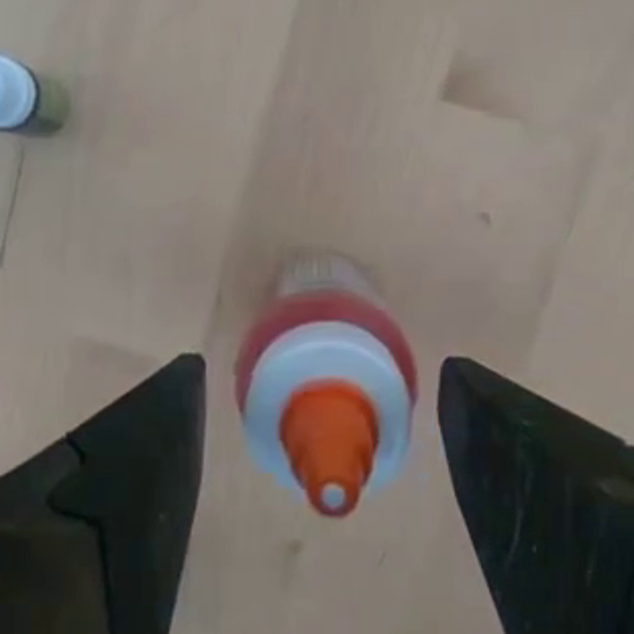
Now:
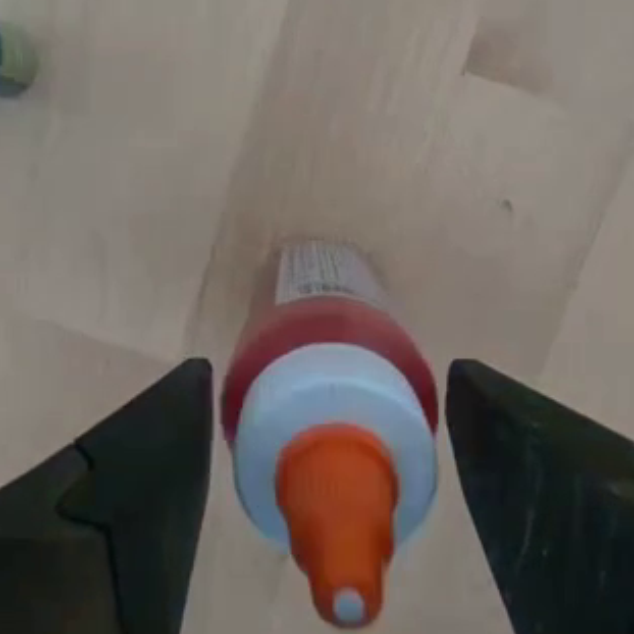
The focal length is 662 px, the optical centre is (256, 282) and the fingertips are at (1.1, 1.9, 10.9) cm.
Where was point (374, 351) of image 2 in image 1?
[356, 328]
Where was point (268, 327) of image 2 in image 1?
[271, 313]
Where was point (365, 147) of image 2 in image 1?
[356, 170]
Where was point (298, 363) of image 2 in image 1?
[298, 337]
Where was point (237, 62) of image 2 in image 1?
[240, 101]
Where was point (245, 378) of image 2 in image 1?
[251, 358]
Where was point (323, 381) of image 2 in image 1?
[312, 349]
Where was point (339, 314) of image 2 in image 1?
[333, 300]
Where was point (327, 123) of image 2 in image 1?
[321, 150]
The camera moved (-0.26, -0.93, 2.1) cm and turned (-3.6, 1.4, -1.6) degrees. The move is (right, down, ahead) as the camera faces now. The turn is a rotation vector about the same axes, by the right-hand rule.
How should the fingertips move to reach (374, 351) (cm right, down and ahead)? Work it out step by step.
Match in image 1: (356, 328)
Lens distortion: small
Without the rotation = (356, 328) rotated by (3.6, -1.4, 1.6) degrees = (339, 289)
Shift in y = 289 - 351 = -62 px
Pixels from centre = 289 - 282 = 7 px
Depth = (focal length * move down - pixels from centre * move ahead) / shift = (662 * (-0.93) - 7 * 2.1) / (-62) = (-615.66 - 14.7) / (-62) = -630.36 / (-62) = 10.2 cm
Right of the camera = (x - centre x) * depth / focal length = (374 - 256) * 10.2 / 662 = 1.8 cm
Down from the camera = (y - centre y) * depth / focal length = (351 - 282) * 10.2 / 662 = 1.1 cm
From the fingertips = (right, down, depth) - fingertips = (1.8, 1.1, 10.2) - (1.1, 1.9, 10.9) = (0.7, -0.8, -0.7) cm
Would closing now pinch that exact spot? yes
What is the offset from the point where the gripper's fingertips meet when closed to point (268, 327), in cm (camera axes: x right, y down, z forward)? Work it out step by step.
Match in image 1: (271, 313)
Lens distortion: small
Without the rotation = (271, 313) rotated by (3.6, -1.4, 1.6) degrees = (255, 272)
Shift in y = 272 - 327 = -55 px
Pixels from centre = 272 - 282 = -10 px
Depth = (focal length * move down - pixels from centre * move ahead) / shift = (662 * (-0.93) - (-10) * 2.1) / (-55) = (-615.66 - (-21)) / (-55) = -594.66 / (-55) = 10.8 cm
Right of the camera = (x - centre x) * depth / focal length = (268 - 256) * 10.8 / 662 = 0.2 cm
Down from the camera = (y - centre y) * depth / focal length = (327 - 282) * 10.8 / 662 = 0.7 cm
From the fingertips = (right, down, depth) - fingertips = (0.2, 0.7, 10.8) - (1.1, 1.9, 10.9) = (-0.9, -1.2, -0.1) cm
Would closing now pinch that exact spot? maybe
